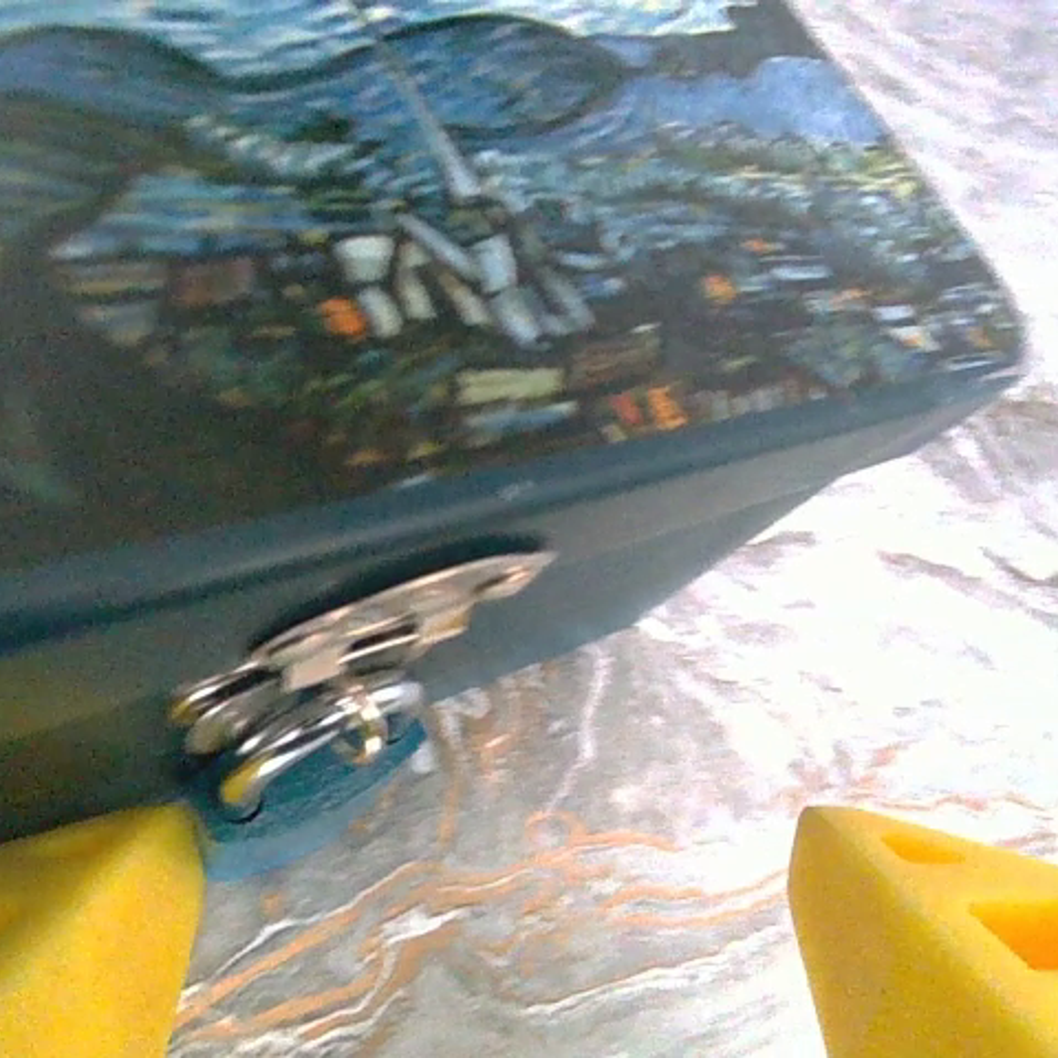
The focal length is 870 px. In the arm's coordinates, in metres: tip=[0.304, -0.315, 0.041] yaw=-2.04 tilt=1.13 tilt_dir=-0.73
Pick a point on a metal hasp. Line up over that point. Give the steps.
Metal hasp: pixel (373, 640)
Spot straight below the gripper: (394, 891)
Error right in the image ≈ -0.023 m
Error up in the image ≈ 0.010 m
Image right, in the arm's axes = (cos(yaw), sin(yaw)) = (cos(-2.04), sin(-2.04)) = (-0.452, -0.892)
Image up, in the arm's axes = (-sin(yaw), cos(yaw)) = (0.892, -0.452)
Move = error right × image right + error up × image up = -0.023 × (-0.452, -0.892) + 0.010 × (0.892, -0.452) = (0.019, 0.016) m
Goal = tip + move = (0.304, -0.315) + (0.019, 0.016) = (0.323, -0.299) m
Length of the move = √(0.019² + 0.016²) = 0.025 m
Lined up already (within 0.02 m)? 0.025 ≥ 0.02, so no
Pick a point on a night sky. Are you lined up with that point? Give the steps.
Night sky: pixel (252, 71)
Spot straight below the gripper: (394, 891)
Error right in the image ≈ -0.045 m
Error up in the image ≈ 0.044 m
Image right, in the arm's axes = (cos(yaw), sin(yaw)) = (cos(-2.04), sin(-2.04)) = (-0.452, -0.892)
Image up, in the arm's axes = (-sin(yaw), cos(yaw)) = (0.892, -0.452)
Move = error right × image right + error up × image up = -0.045 × (-0.452, -0.892) + 0.044 × (0.892, -0.452) = (0.060, 0.020) m
Goal = tip + move = (0.304, -0.315) + (0.060, 0.020) = (0.364, -0.295) m
Length of the move = √(0.060² + 0.020²) = 0.063 m
Lined up (within 0.02 m)? 0.063 ≥ 0.02, so no
